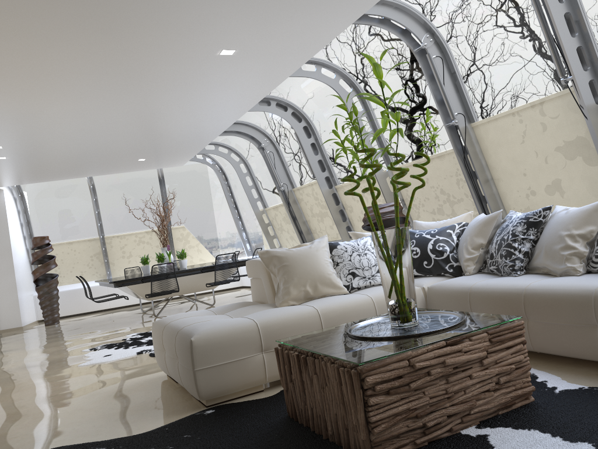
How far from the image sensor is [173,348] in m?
3.66

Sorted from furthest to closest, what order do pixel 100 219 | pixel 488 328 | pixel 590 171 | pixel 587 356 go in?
pixel 100 219, pixel 590 171, pixel 587 356, pixel 488 328

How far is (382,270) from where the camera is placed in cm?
273

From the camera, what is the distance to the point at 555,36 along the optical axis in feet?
14.3

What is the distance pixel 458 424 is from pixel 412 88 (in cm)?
468

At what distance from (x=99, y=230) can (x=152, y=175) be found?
1.75m

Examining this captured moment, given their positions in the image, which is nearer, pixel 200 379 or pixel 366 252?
pixel 200 379

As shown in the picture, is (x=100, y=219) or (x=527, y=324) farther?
(x=100, y=219)

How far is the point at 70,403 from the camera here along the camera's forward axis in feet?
12.8

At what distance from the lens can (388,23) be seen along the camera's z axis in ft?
17.8

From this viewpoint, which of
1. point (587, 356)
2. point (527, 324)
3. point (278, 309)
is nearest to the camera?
point (587, 356)

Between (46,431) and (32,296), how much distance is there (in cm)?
938

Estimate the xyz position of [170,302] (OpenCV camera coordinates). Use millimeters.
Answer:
(-2877, 1750, 11624)

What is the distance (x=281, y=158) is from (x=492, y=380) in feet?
25.3

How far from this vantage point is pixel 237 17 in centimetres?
441

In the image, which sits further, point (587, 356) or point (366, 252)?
point (366, 252)

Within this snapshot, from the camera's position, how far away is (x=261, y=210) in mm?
11381

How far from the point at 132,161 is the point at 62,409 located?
6702 millimetres

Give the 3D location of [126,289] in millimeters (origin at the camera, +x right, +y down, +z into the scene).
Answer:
(-2970, 1111, 8914)

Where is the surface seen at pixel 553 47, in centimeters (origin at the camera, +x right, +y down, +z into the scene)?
(213, -148, 433)

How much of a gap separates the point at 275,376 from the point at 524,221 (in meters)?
2.03

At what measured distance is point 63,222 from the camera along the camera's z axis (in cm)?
1195

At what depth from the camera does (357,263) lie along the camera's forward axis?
420 cm
